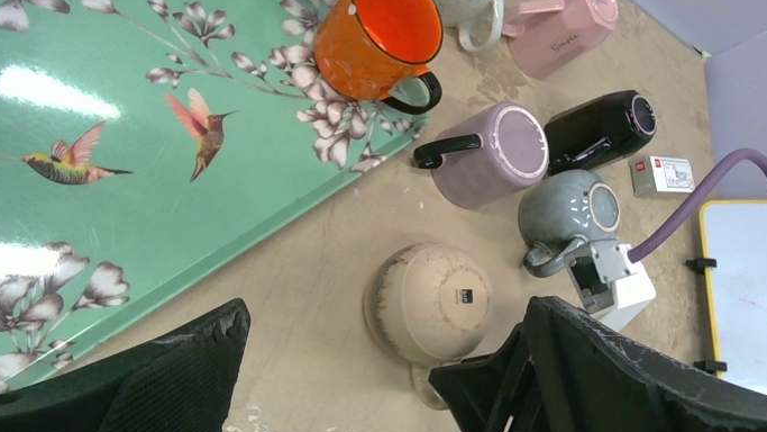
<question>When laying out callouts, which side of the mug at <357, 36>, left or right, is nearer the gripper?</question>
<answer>right</answer>
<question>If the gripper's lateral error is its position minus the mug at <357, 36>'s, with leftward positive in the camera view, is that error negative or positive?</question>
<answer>negative</answer>
